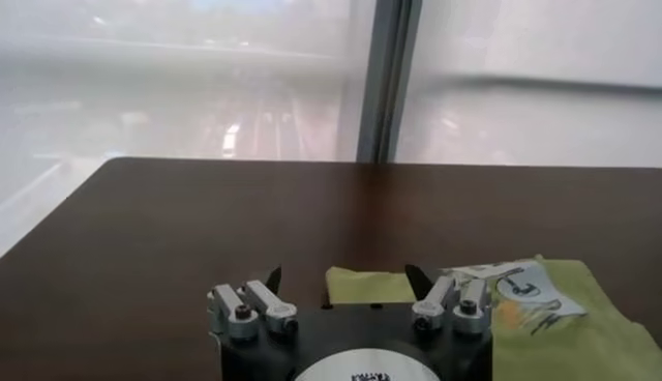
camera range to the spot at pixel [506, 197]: 57.3 centimeters
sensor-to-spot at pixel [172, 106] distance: 69.5 centimeters
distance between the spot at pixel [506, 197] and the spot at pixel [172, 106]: 66.2 centimeters
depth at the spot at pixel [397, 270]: 40.5 centimeters
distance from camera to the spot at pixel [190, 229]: 44.0 centimeters
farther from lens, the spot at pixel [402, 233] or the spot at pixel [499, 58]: the spot at pixel [499, 58]
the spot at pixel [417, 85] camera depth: 75.4 centimeters
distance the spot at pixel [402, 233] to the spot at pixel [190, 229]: 28.2 centimeters
